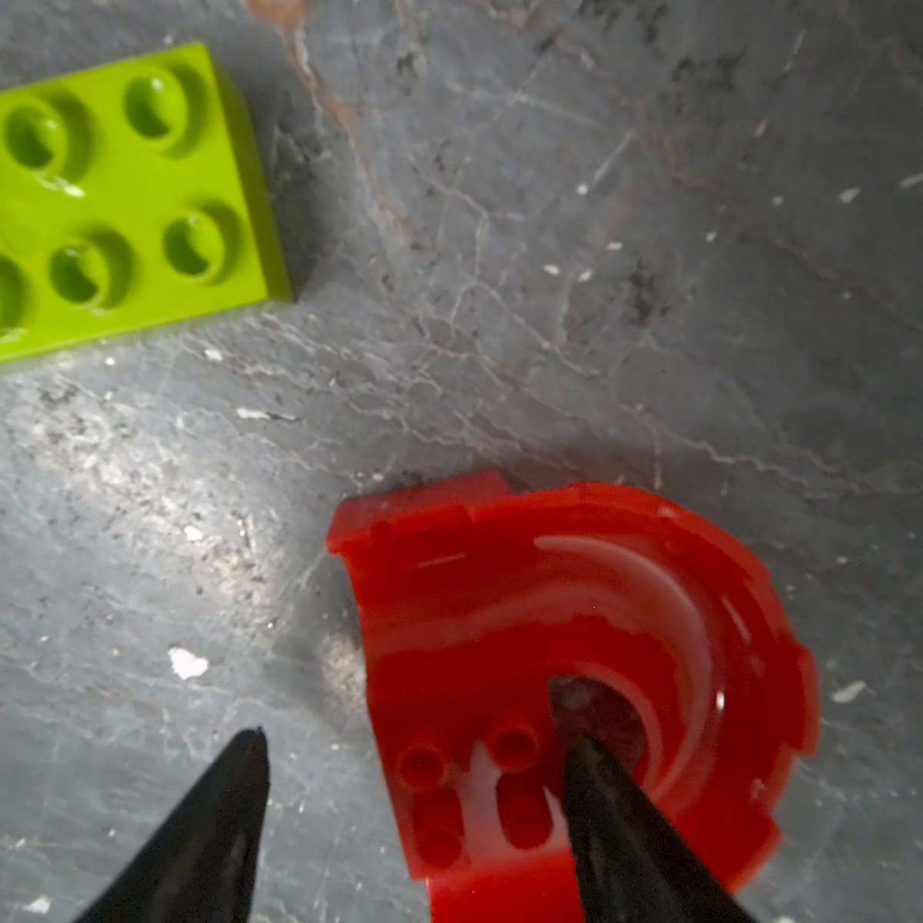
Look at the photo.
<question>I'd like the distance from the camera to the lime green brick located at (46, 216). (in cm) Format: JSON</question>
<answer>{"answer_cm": 7.3}</answer>
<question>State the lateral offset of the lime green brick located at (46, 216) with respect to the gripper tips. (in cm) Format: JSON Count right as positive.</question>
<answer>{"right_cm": -5.1}</answer>
